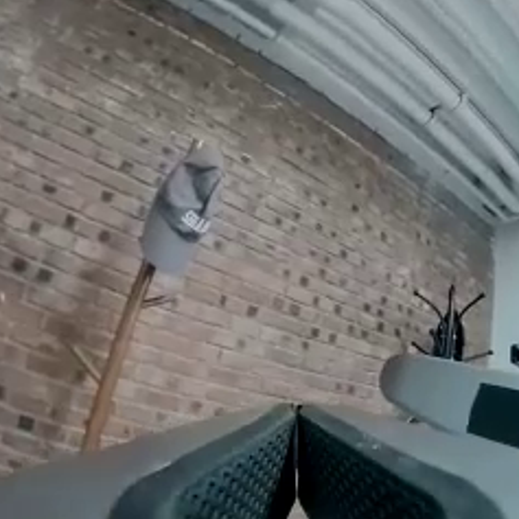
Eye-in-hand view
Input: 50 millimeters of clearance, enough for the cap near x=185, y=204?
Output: no
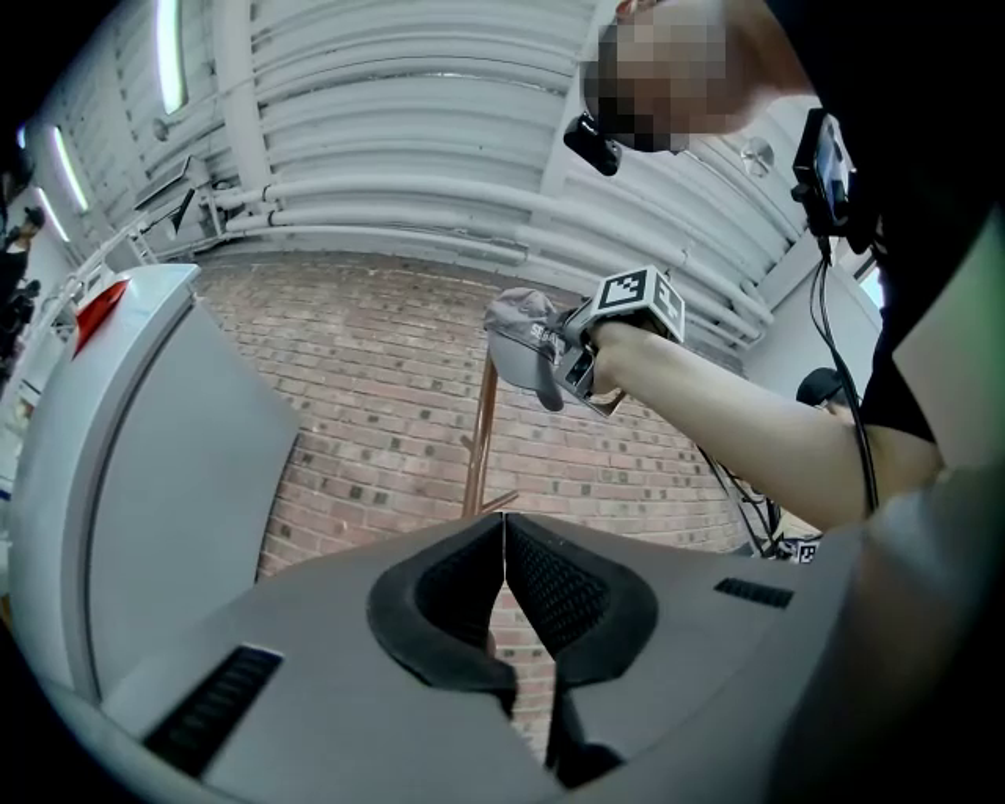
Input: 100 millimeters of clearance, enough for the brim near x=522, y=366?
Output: yes
